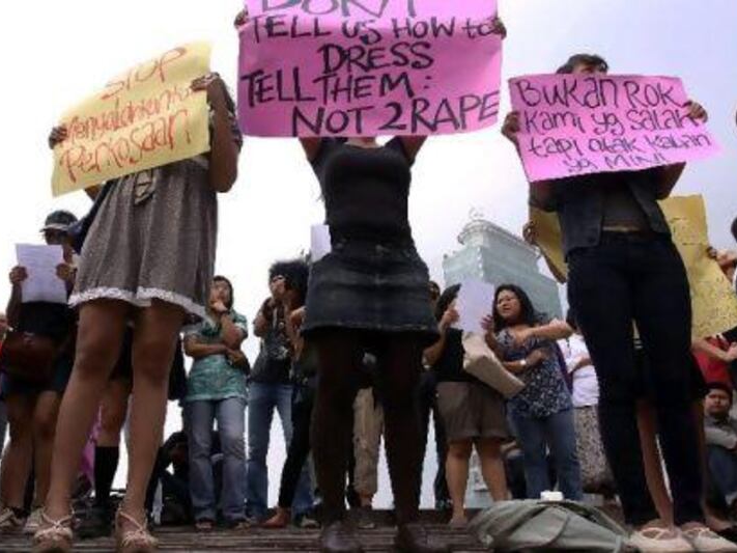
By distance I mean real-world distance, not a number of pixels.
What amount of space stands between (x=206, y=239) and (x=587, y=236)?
4.53 ft

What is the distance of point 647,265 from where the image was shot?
12.0 feet

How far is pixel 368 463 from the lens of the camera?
650 centimetres

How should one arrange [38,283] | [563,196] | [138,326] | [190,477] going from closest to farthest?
[138,326] < [563,196] < [38,283] < [190,477]

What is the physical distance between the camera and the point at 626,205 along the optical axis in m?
3.84

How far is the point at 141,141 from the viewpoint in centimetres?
365

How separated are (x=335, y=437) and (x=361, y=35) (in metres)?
1.74

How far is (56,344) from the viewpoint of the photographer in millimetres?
5179

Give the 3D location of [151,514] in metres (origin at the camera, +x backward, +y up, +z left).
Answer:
(-6.30, -1.48, 1.35)

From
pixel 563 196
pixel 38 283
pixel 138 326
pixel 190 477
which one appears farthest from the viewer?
pixel 190 477

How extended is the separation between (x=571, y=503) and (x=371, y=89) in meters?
1.81

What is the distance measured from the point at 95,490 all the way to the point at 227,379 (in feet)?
4.97

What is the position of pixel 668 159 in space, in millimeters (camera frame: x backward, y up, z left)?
(-4006, 461, -1178)

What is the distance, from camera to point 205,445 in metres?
6.01

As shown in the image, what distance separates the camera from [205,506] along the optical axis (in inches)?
231

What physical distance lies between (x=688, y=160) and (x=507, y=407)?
2433 millimetres

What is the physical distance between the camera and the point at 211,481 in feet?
19.6

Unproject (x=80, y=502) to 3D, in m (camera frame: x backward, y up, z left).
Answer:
(-5.81, -1.30, 1.66)

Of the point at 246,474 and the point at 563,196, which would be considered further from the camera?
the point at 246,474

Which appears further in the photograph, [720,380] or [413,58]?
[720,380]

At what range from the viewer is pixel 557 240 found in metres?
4.45

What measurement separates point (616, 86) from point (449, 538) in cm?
210

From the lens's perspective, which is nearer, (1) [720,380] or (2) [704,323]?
(2) [704,323]
